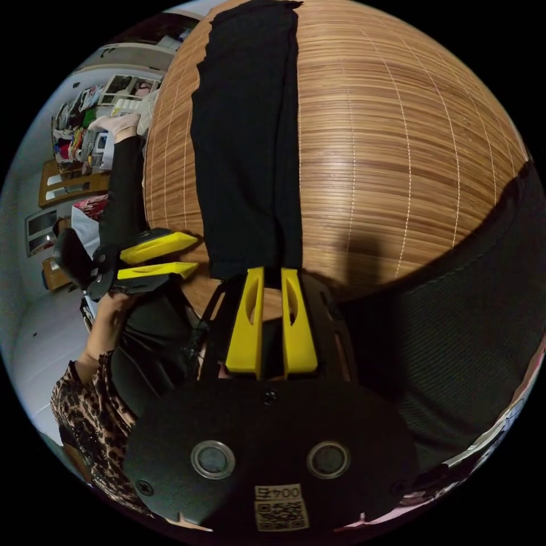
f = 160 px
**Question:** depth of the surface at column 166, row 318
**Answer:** 301 mm

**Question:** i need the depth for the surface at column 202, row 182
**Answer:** 195 mm

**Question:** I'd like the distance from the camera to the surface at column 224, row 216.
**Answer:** 204 mm

